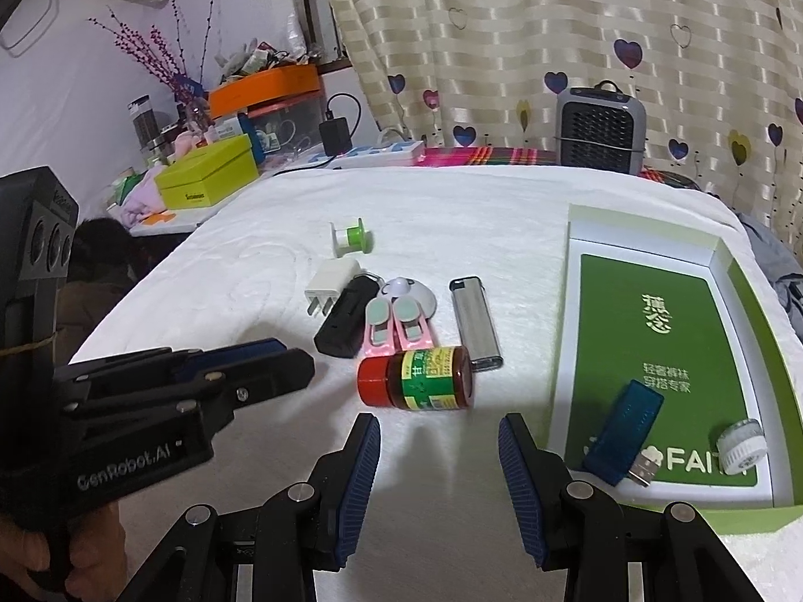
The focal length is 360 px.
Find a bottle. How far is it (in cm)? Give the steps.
Position in the image: (410, 380)
Edges: (412, 351), (416, 409)
Size in the image = √((416 − 412)² + (409 − 351)²) = 58 px
Physical size ≈ 2.9 cm
Depth = focal length × physical size / size in the image = 360 × 2.9 / 58 = 18.0 cm
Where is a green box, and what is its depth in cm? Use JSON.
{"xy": [613, 234], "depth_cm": 27.0}
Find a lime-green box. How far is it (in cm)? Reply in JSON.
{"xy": [208, 174], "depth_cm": 55.1}
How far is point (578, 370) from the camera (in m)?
0.192
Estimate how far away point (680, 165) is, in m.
0.577
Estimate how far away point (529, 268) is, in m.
0.270
